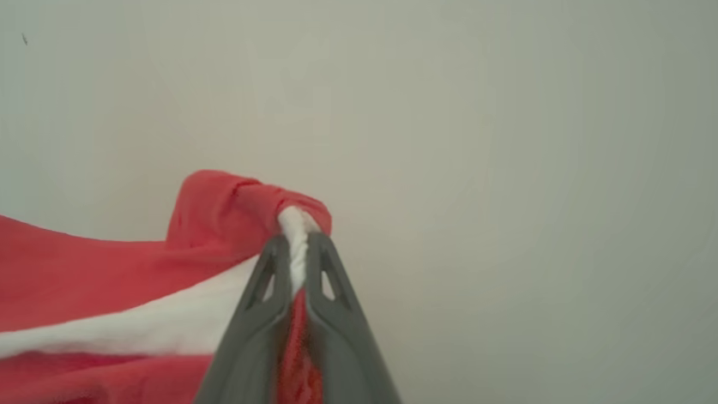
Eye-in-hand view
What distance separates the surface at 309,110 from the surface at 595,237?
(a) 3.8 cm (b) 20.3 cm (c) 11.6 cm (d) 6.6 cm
(b)
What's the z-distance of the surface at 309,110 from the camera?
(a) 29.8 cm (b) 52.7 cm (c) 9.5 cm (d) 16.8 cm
(a)
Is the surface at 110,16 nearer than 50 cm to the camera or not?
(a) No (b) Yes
(b)
